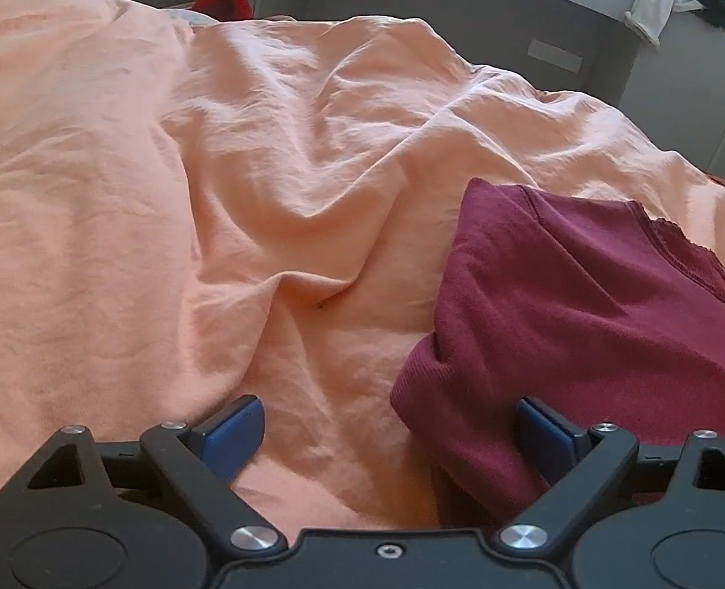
Prompt: Say how much deeper the spot at pixel (592, 24) sits than the spot at pixel (310, 394). [inches]
Response: 56.2 inches

Prompt: What's the distance to the spot at pixel (371, 453) from the camera position in inches?
Response: 6.1 inches

Prompt: depth from camera for the orange bedsheet at pixel (139, 177)
[inches]
Response: 8.2 inches

Prompt: Which is the far one, the spot at pixel (487, 280) or the spot at pixel (159, 369)?
Response: the spot at pixel (487, 280)

Prompt: Estimate how far from the lens the spot at pixel (505, 430) is. [inches]
Response: 5.5 inches

Prompt: Estimate how far from the lens the spot at pixel (711, 399) is. [inches]
Response: 5.8 inches

